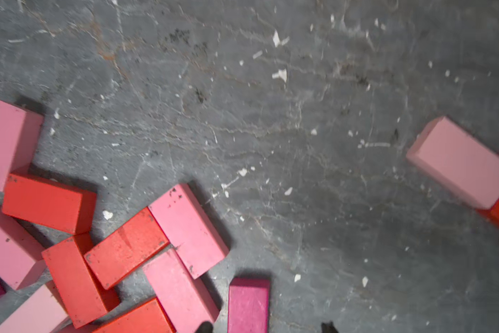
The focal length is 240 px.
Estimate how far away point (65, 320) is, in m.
0.187
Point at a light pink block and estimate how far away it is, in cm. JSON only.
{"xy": [446, 153], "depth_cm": 15.9}
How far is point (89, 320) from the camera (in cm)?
18.0
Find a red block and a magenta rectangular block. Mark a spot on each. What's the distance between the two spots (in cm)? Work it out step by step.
Red block: pixel (89, 301), depth ≈ 18.0 cm
Magenta rectangular block: pixel (250, 291), depth ≈ 17.1 cm
Difference in the image plane ≈ 12.2 cm
Depth difference = 18.0 - 17.1 = 0.9 cm
Straight-line distance = √(difference in the image plane² + depth difference²) = √(12.2² + 0.9²) = 12.2 cm
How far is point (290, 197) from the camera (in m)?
0.181
